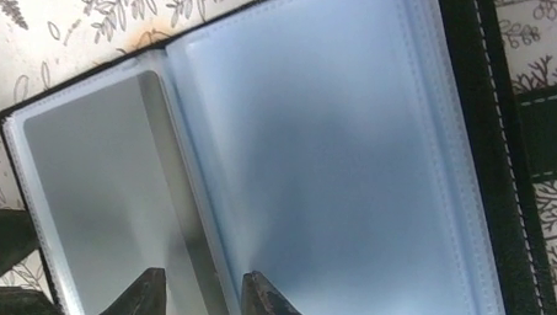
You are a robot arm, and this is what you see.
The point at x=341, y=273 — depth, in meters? approximately 0.140 meters
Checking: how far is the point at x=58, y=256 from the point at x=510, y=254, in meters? approximately 0.135 meters
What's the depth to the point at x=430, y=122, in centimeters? approximately 12.9 centimeters
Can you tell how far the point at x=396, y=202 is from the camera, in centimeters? approximately 13.3 centimeters
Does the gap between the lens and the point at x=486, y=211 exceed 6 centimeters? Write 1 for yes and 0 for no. 1
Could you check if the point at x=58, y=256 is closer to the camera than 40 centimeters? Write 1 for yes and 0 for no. 1
